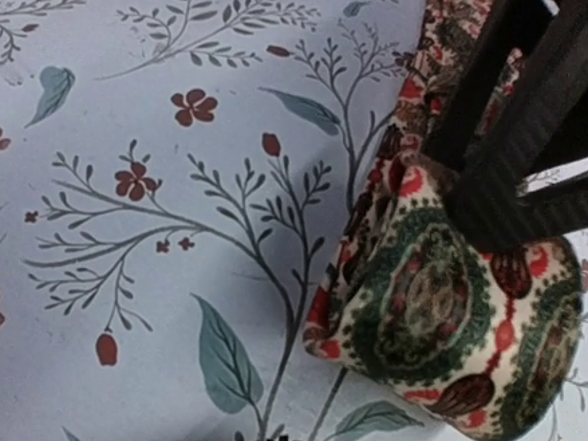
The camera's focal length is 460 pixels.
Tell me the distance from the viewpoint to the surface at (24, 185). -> Along the camera's viewing axis, the surface at (24, 185) is 0.117 m out.
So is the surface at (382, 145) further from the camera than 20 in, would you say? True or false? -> false
